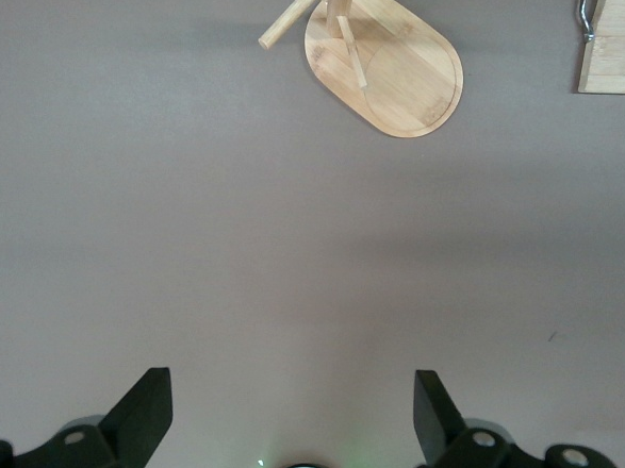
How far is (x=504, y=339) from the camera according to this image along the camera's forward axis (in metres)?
0.636

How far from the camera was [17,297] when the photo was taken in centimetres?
63.2

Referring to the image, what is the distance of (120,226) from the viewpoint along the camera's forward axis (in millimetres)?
601

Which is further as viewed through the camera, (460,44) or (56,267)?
(56,267)

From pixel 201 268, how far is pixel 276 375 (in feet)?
0.691

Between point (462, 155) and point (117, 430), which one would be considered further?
point (462, 155)

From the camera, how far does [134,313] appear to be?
63.6 centimetres

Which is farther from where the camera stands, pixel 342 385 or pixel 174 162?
pixel 342 385

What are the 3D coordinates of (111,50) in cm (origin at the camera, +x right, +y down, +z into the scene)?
(-26.3, -24.0, 54.2)

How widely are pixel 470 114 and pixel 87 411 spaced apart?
754 millimetres

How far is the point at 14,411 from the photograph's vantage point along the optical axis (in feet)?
2.245

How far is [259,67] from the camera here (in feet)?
1.785

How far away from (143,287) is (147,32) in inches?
14.02

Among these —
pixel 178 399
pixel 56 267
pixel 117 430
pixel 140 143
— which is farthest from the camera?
pixel 178 399

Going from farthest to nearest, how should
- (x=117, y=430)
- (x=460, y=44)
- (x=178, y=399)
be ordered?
(x=178, y=399) > (x=460, y=44) > (x=117, y=430)

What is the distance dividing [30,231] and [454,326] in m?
0.649

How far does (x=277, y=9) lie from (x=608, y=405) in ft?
2.595

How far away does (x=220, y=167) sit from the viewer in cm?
57.7

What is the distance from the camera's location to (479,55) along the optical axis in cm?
53.4

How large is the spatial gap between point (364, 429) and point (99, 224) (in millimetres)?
528

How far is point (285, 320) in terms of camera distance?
0.634m

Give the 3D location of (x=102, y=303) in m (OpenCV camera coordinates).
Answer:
(-0.321, 0.107, 0.632)

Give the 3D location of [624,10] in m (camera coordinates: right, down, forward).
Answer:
(0.384, -0.276, 0.503)
